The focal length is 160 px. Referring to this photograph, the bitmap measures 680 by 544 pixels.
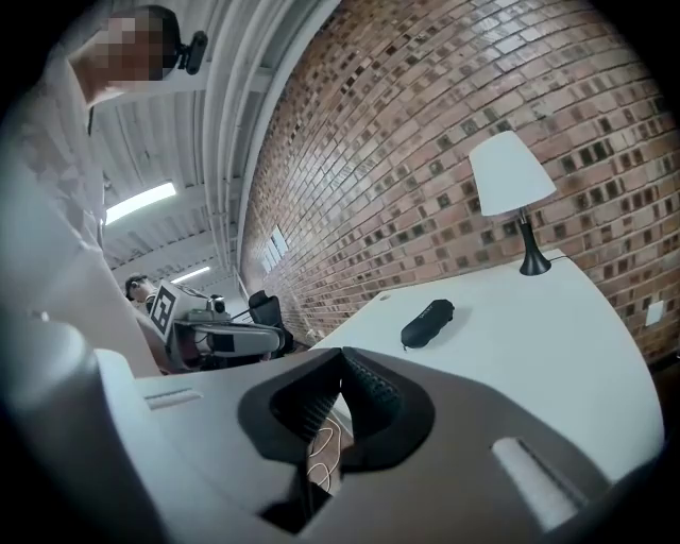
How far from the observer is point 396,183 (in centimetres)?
60.7

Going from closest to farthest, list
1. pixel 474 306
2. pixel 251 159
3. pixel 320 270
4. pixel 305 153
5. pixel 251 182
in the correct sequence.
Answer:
pixel 474 306, pixel 305 153, pixel 320 270, pixel 251 159, pixel 251 182

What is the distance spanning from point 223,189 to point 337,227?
2009 mm

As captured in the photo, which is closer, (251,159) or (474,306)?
(474,306)

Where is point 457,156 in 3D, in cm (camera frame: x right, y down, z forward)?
(38.9, -38.3, 40.8)

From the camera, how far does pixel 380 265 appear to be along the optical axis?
830mm

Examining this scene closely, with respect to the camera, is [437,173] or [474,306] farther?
[437,173]

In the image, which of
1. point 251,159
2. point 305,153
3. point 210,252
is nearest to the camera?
point 305,153

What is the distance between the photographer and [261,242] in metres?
2.16

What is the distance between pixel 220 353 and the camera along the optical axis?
5.36 inches

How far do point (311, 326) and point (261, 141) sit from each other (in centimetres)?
211.4

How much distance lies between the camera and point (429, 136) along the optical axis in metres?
0.44

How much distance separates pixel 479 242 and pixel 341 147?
769mm

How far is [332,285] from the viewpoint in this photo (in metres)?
1.23

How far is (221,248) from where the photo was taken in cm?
337.4

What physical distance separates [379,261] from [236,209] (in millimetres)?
3455

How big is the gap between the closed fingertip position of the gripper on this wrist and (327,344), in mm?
515

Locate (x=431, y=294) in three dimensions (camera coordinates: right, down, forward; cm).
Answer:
(32.9, 9.5, 54.3)

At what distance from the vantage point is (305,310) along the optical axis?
6.057 feet

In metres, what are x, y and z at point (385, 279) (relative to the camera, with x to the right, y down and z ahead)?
(0.229, 0.058, 0.845)

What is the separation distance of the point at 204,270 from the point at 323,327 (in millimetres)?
3863

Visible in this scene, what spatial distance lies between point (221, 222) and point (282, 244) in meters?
1.90

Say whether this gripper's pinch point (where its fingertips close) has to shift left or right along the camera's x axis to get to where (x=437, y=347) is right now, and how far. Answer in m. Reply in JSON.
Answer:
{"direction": "right", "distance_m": 0.212}

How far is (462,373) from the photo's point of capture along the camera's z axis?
0.20m

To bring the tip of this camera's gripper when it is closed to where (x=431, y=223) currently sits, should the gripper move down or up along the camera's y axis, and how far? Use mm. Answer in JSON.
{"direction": "up", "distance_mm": 232}

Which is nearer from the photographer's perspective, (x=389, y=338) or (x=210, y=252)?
(x=389, y=338)

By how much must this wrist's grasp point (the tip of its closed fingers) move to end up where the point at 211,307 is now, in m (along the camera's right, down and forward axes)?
(-0.178, 0.001, 0.081)
